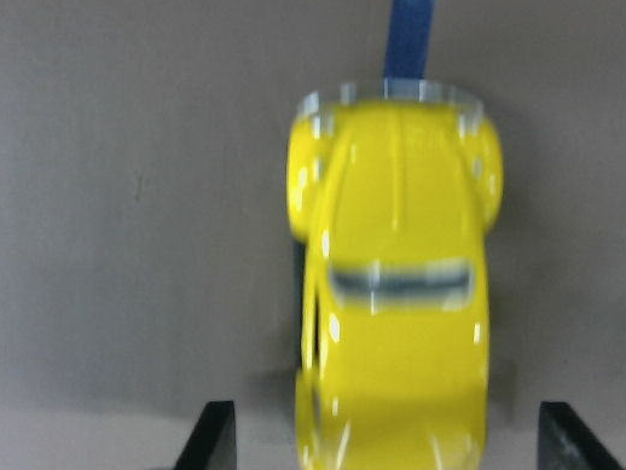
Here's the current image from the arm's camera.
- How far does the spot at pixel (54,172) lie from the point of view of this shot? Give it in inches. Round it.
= 6
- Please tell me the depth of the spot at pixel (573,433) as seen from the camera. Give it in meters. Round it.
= 0.13
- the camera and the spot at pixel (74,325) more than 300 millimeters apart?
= No.
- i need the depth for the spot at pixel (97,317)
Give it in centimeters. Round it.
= 15
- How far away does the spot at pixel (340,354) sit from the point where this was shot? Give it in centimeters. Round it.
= 12
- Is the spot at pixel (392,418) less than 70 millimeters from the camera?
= No.
